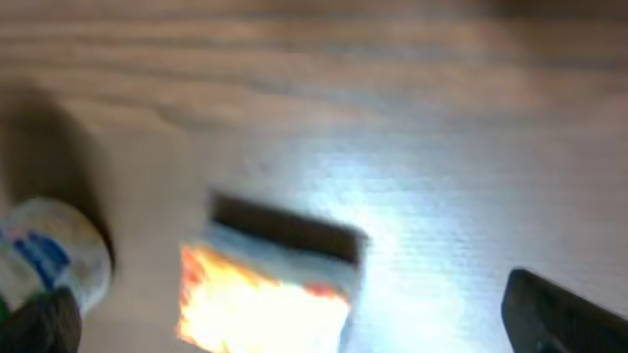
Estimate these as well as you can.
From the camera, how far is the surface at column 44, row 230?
About 19.2 centimeters.
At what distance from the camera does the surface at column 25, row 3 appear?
About 18.1 centimeters.
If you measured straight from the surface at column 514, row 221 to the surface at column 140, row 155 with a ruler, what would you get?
About 16.1 centimeters.
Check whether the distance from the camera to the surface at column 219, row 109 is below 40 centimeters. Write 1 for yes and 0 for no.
1
